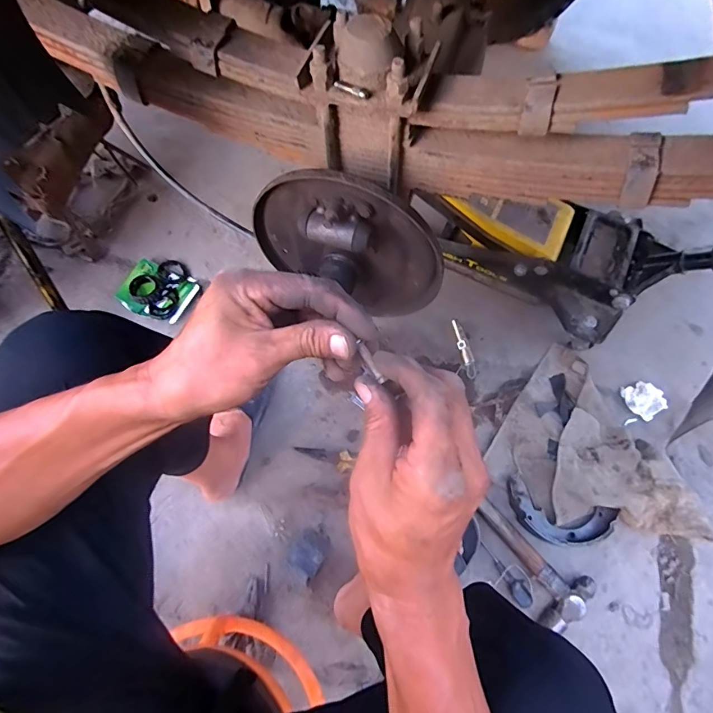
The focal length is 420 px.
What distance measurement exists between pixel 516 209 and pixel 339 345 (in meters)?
0.715

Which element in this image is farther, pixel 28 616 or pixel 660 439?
pixel 660 439

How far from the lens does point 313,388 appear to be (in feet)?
2.917

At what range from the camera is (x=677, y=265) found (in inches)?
29.14

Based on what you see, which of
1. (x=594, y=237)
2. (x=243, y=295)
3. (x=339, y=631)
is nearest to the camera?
(x=243, y=295)

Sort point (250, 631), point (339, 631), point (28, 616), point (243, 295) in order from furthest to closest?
point (339, 631) > point (250, 631) > point (28, 616) > point (243, 295)

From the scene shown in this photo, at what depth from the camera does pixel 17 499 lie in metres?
0.296

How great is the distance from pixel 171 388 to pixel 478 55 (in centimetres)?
64.8

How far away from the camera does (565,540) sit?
0.745m

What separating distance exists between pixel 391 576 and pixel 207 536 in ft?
2.196

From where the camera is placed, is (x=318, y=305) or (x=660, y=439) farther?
(x=660, y=439)

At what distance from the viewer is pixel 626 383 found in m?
0.872

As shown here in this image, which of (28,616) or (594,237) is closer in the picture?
(28,616)

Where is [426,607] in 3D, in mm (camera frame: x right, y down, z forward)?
(40, 141, 237)

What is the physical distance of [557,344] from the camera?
891 millimetres

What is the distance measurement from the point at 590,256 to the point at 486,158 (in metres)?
0.516

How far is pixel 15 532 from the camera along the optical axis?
1.058 ft

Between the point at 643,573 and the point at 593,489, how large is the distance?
19.5 centimetres

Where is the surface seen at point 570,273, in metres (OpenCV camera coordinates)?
(0.422, -0.162, 0.802)

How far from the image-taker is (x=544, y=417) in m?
0.841

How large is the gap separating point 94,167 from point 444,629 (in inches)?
47.46

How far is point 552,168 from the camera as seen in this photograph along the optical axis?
40.6 centimetres

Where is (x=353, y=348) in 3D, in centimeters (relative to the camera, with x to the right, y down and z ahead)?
(-0.1, -0.5, 25.9)
